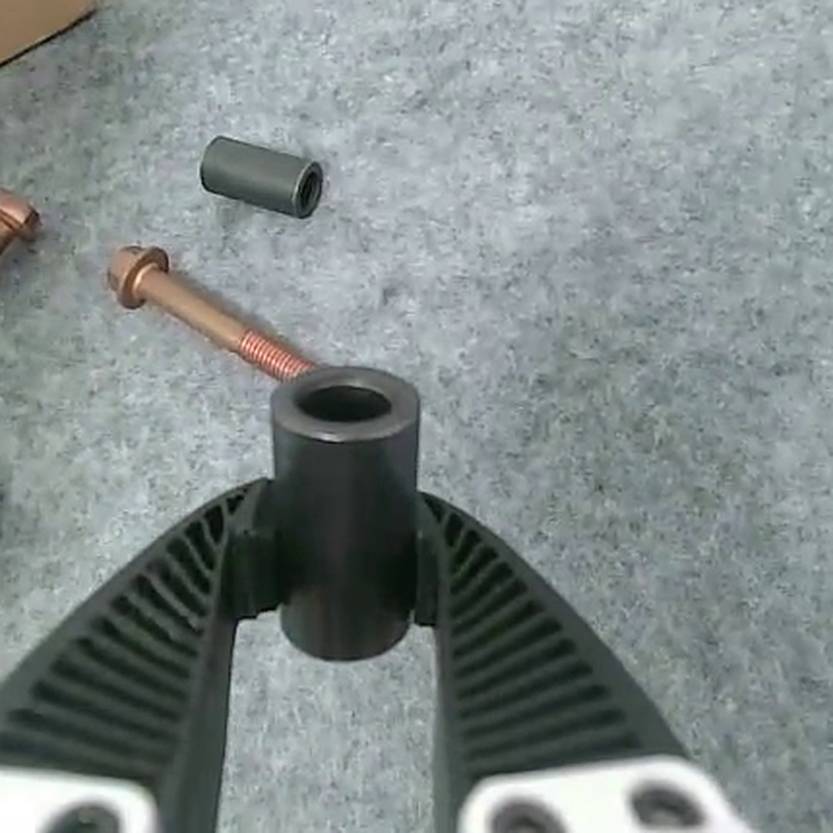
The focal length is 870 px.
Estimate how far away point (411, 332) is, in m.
0.255
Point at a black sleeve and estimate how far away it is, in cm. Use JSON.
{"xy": [341, 465], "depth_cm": 11.2}
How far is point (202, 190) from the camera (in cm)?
28.5
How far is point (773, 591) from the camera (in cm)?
21.5
